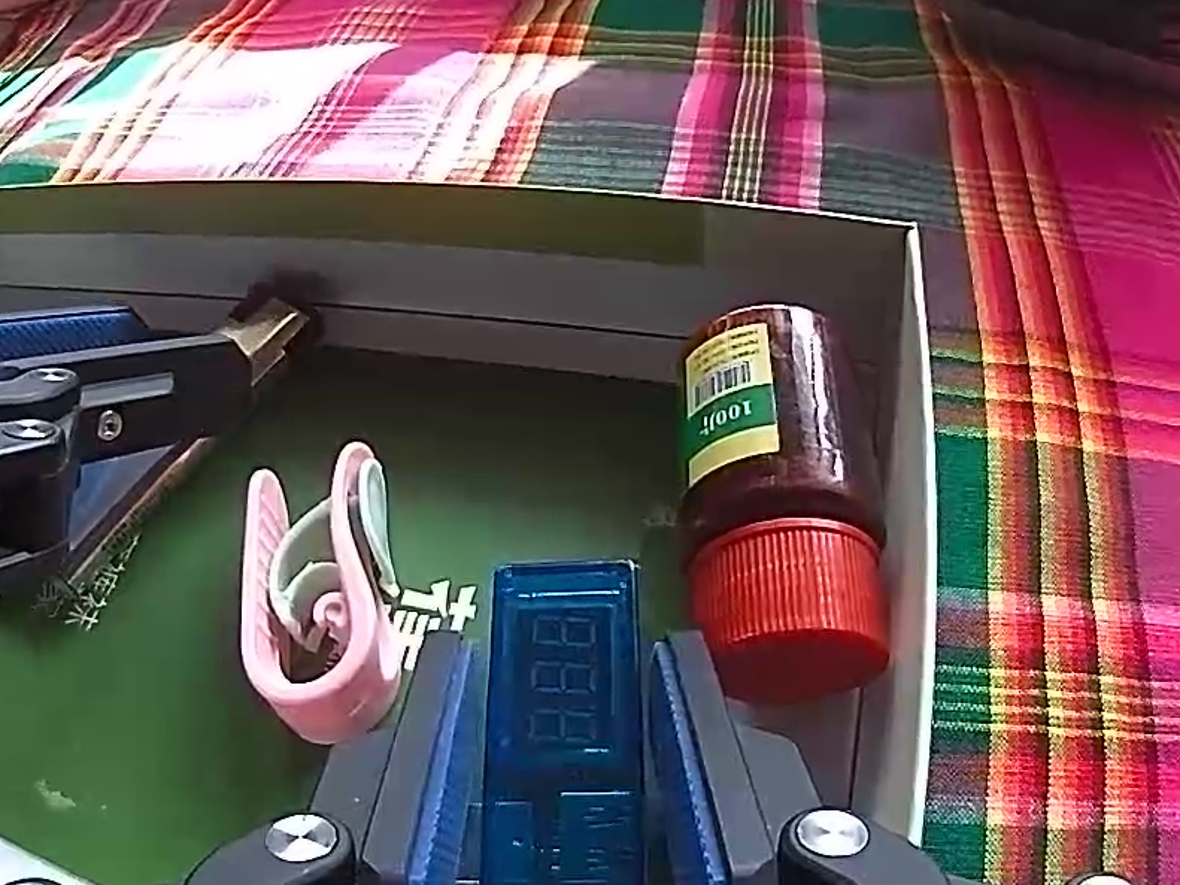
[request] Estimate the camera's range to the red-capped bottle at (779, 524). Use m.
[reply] It's roughly 0.122 m from the lens.
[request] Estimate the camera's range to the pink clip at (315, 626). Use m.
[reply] It's roughly 0.136 m from the lens.
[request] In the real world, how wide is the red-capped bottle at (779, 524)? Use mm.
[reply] 29 mm, roughly.
